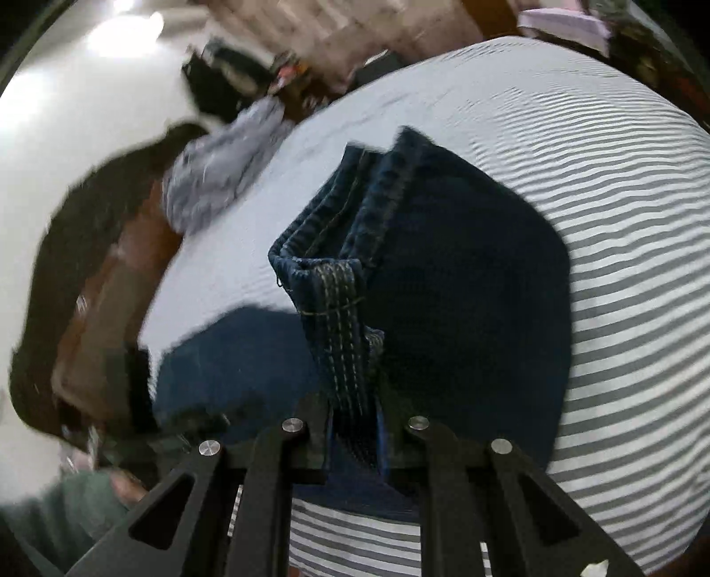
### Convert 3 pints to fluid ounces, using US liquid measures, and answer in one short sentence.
Three US pints equal 48 US fluid ounces.

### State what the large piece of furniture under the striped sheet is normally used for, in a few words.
Sleeping or resting

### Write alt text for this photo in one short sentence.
A gripper holds dark blue denim above a bed with a striped sheet.

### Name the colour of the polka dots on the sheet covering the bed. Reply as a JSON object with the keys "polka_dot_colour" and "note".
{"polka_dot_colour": null, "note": "The sheet has stripes, not polka dots."}

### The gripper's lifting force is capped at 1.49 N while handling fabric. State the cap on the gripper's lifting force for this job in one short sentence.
The lifting force is capped at 1.49 N.

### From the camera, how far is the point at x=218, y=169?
Around 34.9 in.

